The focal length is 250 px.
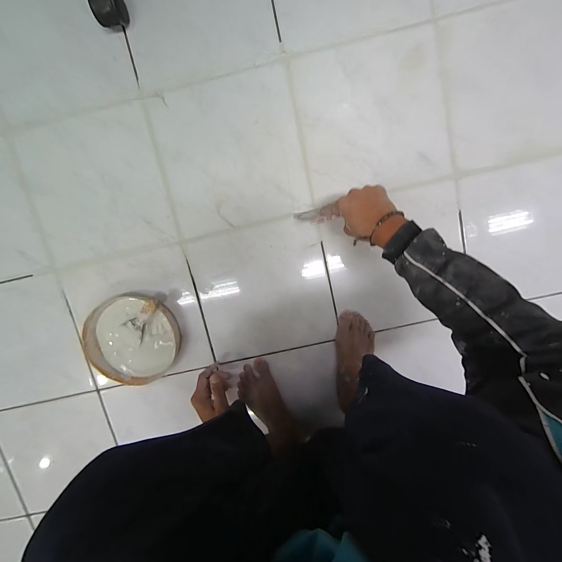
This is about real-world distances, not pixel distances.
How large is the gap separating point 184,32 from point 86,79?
223 mm

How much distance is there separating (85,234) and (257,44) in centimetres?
53.5

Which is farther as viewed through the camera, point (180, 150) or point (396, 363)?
point (396, 363)

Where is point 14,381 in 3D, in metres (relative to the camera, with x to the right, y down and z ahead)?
(-0.657, 0.248, 0.607)

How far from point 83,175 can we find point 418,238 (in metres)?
0.64

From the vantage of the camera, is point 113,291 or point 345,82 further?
point 113,291

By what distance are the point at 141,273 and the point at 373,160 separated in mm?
567

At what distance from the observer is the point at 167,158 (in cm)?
51.8

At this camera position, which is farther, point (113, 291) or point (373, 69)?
point (113, 291)

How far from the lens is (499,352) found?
27.9 cm

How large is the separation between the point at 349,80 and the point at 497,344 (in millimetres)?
533

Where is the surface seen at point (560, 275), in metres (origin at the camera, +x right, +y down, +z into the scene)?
(0.623, -0.013, 0.548)

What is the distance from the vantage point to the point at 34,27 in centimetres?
50.5

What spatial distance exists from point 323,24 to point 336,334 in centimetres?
64.4

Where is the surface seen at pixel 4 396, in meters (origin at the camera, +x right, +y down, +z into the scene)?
(-0.681, 0.284, 0.606)

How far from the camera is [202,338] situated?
0.58 m

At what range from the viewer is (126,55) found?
1.660 feet

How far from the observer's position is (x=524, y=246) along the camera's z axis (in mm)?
550

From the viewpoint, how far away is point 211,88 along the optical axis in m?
0.51

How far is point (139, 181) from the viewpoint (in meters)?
0.53

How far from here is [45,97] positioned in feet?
1.69
